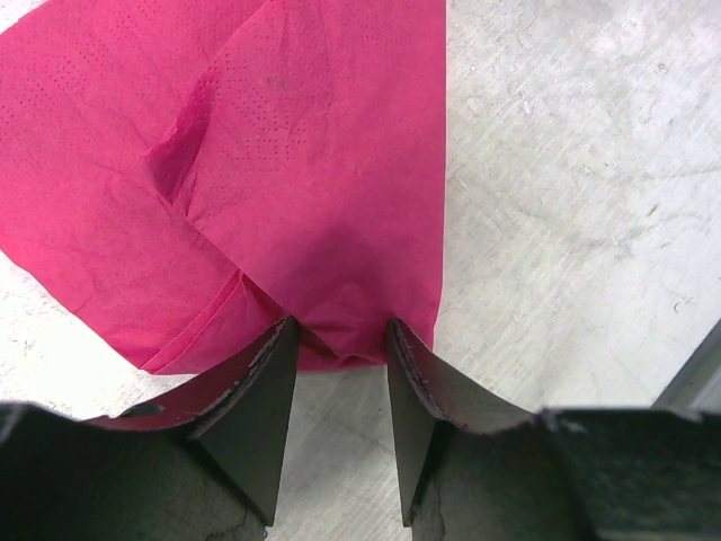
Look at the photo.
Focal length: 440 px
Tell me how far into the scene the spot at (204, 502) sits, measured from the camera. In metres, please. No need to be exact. Approximately 0.06 m
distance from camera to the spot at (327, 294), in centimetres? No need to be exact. Approximately 15 cm
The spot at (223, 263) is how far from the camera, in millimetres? Approximately 145 mm
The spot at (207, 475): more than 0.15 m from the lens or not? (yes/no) No
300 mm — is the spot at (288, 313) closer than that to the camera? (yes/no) Yes
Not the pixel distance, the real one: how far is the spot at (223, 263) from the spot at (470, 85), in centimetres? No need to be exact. Approximately 11 cm
